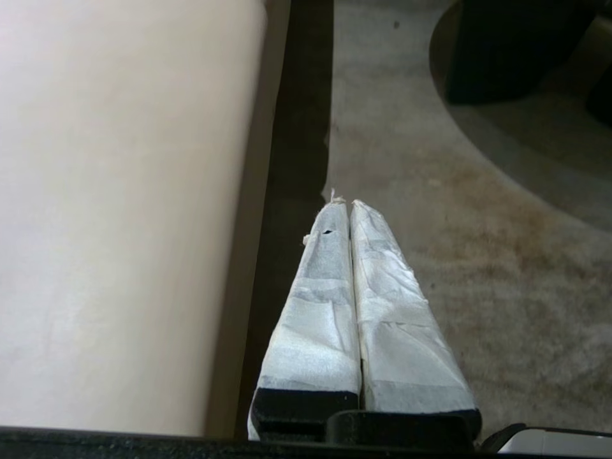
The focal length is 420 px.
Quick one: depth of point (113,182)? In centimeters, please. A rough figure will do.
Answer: 36
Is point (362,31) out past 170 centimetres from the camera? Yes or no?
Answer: no
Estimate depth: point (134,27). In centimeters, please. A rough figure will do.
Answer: 50
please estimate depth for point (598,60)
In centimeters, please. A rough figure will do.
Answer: 118
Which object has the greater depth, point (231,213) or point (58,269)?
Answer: point (231,213)
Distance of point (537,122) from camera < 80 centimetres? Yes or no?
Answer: no
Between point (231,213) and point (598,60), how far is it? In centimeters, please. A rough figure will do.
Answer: 130
